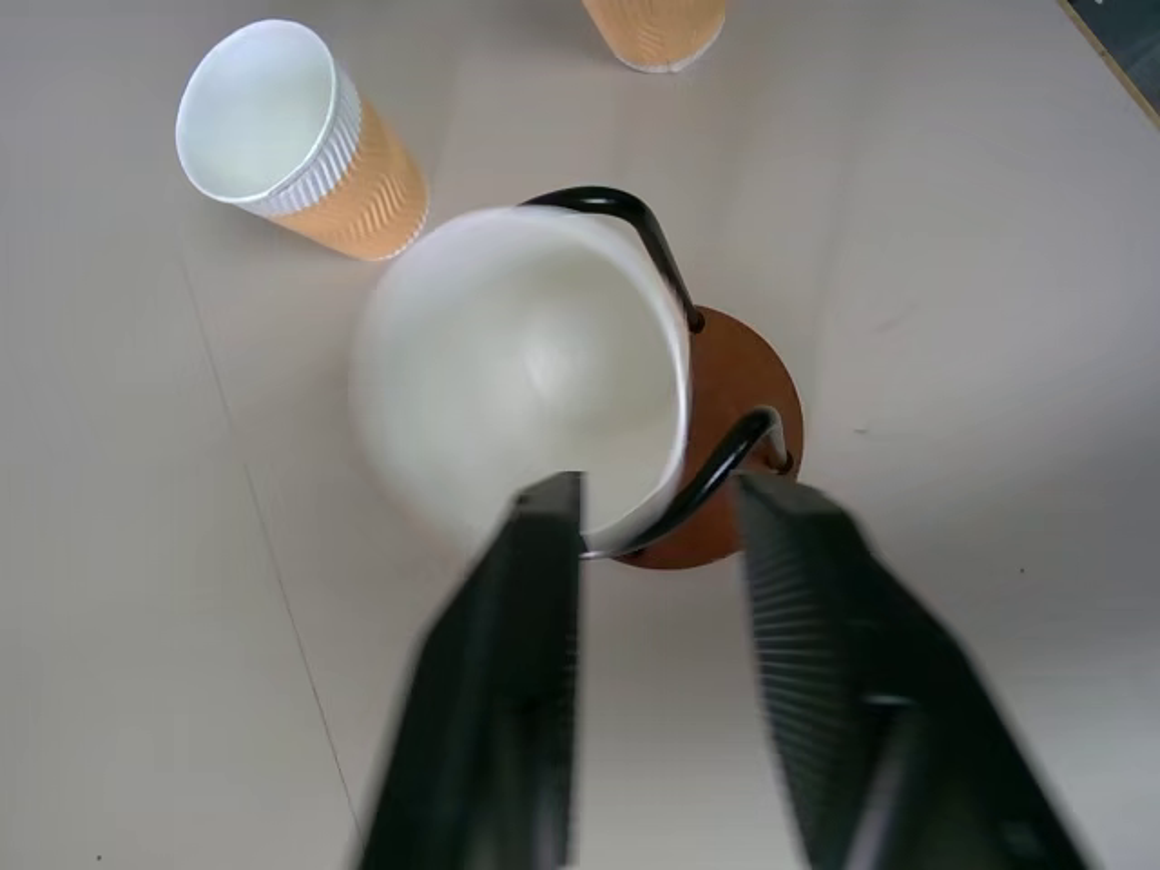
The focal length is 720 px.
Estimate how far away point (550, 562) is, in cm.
7.3
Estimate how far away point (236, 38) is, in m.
0.275
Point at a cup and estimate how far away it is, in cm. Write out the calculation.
Location: (251, 154)
Endpoints: (236, 204), (367, 102)
Size in pixels = sqrt((367 - 236)^2 + (204 - 102)^2) = 166 px
Actual size ≈ 6.3 cm
Depth = focal length * actual size / size in pixels = 720 * 6.3 / 166 = 27.3 cm
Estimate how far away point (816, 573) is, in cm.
7.3
